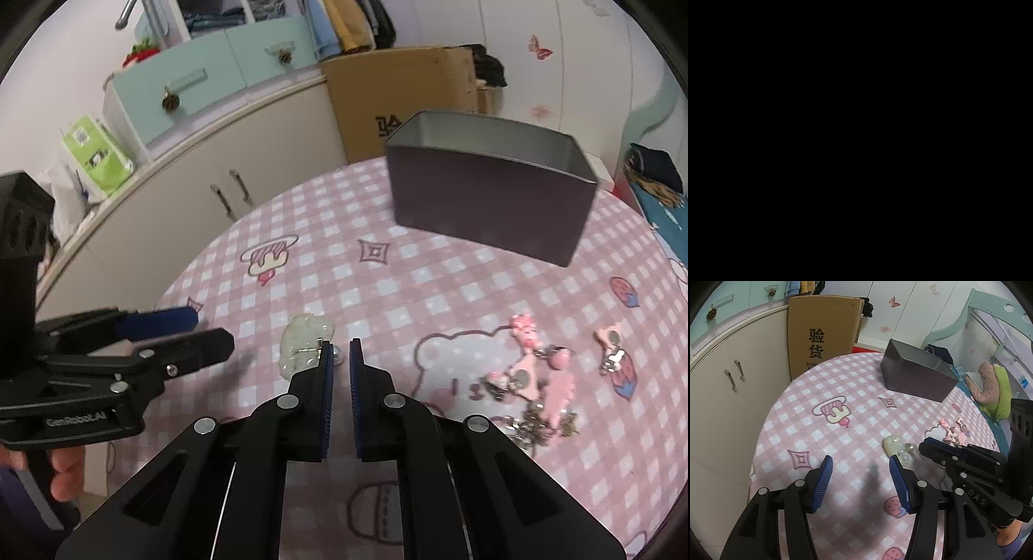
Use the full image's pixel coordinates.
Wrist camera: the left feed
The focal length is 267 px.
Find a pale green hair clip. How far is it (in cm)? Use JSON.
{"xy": [300, 349], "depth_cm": 15.3}
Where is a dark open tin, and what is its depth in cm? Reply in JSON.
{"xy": [491, 206], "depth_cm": 14.4}
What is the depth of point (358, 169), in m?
0.282
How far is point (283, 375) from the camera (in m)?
0.145
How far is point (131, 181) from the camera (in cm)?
47.8
